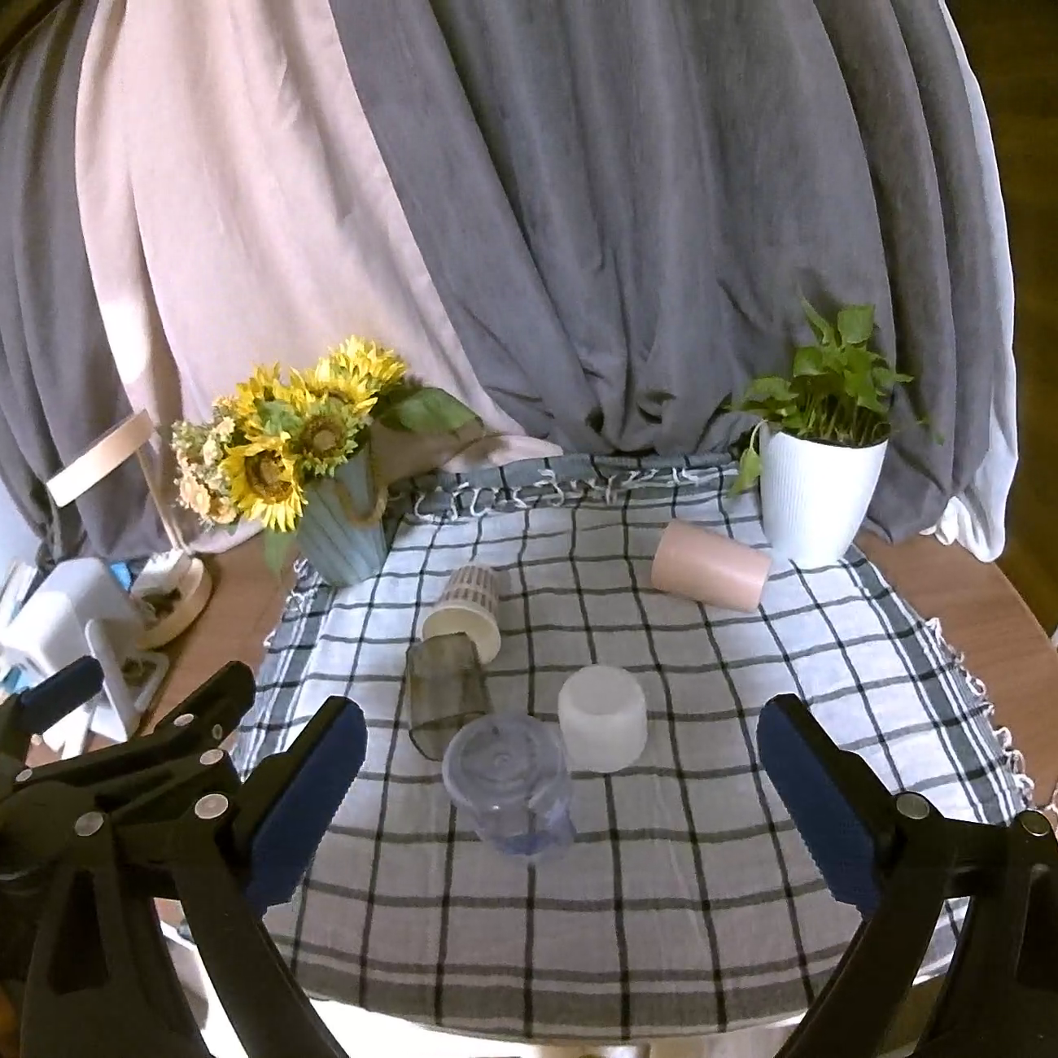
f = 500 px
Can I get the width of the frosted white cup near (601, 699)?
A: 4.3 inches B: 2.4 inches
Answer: B
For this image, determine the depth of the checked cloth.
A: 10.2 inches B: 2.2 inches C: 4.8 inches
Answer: A
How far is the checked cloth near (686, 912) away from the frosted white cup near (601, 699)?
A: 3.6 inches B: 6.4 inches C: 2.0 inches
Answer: B
